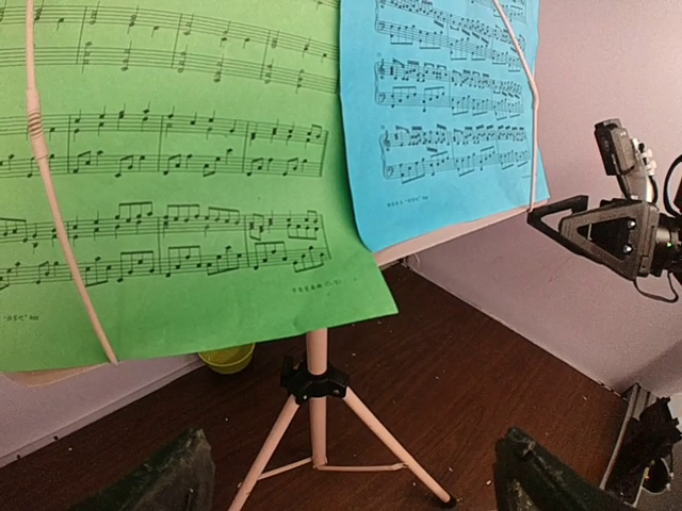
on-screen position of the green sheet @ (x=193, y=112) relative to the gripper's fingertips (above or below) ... above
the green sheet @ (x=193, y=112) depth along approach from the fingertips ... 3 inches
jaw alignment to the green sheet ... 3 inches left, then 4 inches up
